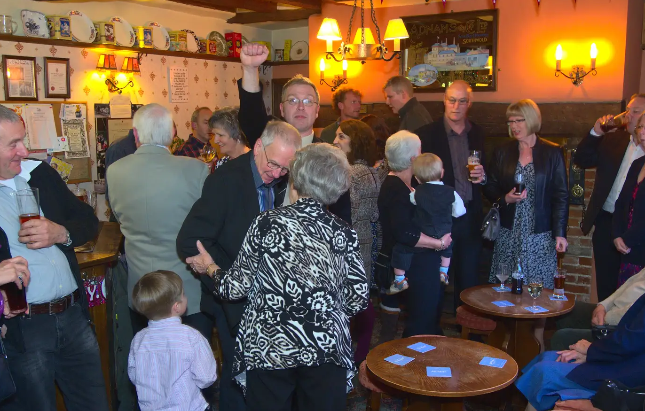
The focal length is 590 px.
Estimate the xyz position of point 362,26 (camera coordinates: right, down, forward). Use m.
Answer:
(0.32, -1.44, 4.78)

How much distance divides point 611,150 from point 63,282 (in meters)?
3.89

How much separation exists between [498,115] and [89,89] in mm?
4578

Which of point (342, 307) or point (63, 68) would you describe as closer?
point (342, 307)

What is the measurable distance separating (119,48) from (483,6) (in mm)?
4199

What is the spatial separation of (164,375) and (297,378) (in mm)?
640

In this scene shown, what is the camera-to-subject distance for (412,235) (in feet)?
11.6

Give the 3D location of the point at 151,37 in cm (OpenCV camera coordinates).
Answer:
(-211, -208, 738)

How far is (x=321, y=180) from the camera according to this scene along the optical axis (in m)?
2.17

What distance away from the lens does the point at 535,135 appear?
14.2 feet

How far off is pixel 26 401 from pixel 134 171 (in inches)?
47.6

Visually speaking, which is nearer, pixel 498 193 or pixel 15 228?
pixel 15 228

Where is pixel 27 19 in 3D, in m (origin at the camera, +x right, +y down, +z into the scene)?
(-2.96, -1.87, 6.00)

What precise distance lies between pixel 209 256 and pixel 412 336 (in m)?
1.38

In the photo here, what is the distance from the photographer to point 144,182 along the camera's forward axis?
304 centimetres

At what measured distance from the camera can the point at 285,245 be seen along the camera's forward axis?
210cm

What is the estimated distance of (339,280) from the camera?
221cm

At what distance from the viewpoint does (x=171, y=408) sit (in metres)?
2.54

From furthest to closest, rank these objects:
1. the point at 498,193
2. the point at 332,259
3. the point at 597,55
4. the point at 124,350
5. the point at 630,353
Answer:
the point at 597,55 > the point at 498,193 > the point at 124,350 > the point at 630,353 > the point at 332,259

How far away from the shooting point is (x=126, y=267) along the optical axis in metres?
3.67

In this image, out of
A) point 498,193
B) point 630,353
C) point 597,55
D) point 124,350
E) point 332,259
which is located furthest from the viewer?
point 597,55

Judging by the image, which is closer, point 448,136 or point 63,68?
point 448,136

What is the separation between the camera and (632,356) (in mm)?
2607
